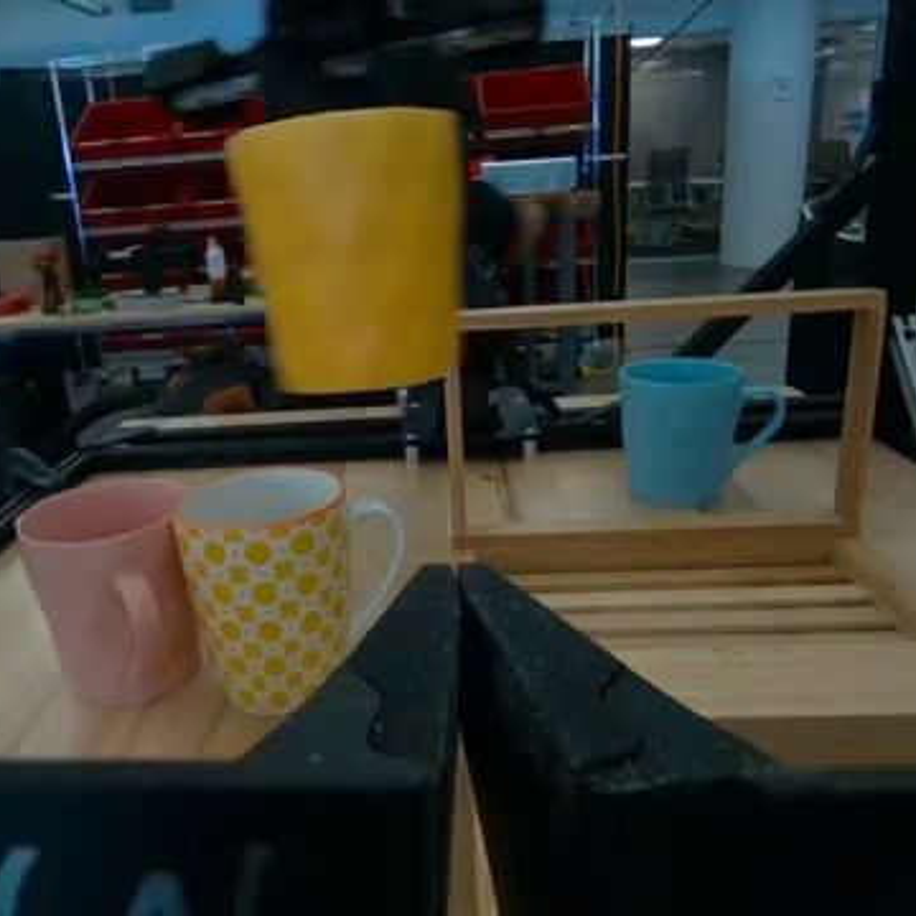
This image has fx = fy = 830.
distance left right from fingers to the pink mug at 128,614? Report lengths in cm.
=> About 13.6 cm left, I think.
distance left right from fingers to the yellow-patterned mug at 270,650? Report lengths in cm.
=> About 6.9 cm left, I think.
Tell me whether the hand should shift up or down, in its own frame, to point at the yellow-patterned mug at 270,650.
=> Move down.
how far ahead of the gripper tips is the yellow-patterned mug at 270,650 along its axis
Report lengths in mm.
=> About 243 mm.
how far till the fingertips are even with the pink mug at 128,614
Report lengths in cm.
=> Roughly 24.5 cm.
